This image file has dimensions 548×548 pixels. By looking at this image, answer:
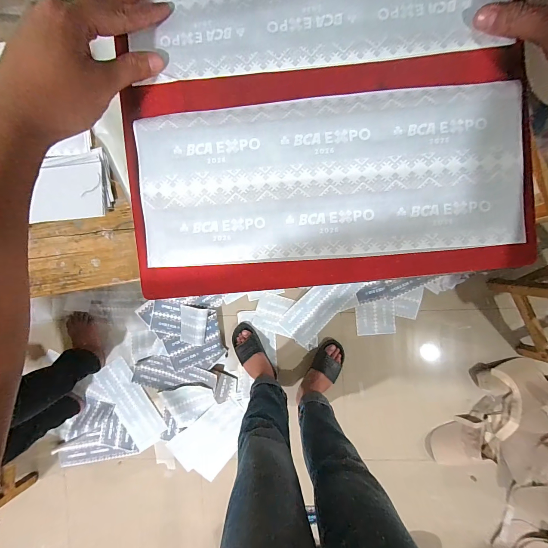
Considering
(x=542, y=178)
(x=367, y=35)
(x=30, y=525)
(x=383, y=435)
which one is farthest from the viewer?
(x=30, y=525)

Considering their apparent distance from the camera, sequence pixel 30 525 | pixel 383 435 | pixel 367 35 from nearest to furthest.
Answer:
pixel 367 35, pixel 383 435, pixel 30 525

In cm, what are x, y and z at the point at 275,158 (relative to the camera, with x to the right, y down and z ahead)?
(0.1, -11.1, 27.1)

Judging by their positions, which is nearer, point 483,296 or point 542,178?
point 542,178

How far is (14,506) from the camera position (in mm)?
1214

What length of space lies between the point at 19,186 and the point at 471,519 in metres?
1.617

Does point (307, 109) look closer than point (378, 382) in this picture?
Yes

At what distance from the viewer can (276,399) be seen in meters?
0.908

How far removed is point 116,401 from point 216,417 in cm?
42.7

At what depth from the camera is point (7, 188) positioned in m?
0.210

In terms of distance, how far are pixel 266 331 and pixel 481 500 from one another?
1.038m

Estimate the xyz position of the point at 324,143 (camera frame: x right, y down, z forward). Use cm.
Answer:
(4.8, -12.4, 26.8)

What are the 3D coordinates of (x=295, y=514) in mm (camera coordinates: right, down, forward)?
(41, 466, 552)

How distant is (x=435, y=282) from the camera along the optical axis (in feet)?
3.534

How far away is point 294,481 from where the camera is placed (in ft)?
2.035

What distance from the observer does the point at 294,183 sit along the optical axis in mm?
273

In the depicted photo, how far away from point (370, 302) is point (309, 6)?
972mm

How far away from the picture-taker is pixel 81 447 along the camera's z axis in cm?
120.0

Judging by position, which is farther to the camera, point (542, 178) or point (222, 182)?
point (542, 178)

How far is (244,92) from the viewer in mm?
281

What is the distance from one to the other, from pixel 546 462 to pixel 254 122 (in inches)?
56.83

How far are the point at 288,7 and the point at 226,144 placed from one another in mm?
140

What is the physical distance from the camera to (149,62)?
0.267m
